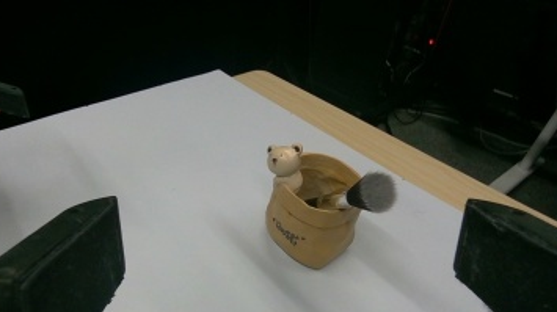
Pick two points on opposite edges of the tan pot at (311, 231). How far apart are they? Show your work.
Actual span ≈ 9.4 cm
Opposite edges: (283, 250), (351, 170)
Span in the image = sqrt((351 - 283)^2 + (250 - 170)^2) = 105 px
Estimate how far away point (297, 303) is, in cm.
28.4
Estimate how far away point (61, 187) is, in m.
0.383
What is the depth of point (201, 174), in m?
0.407
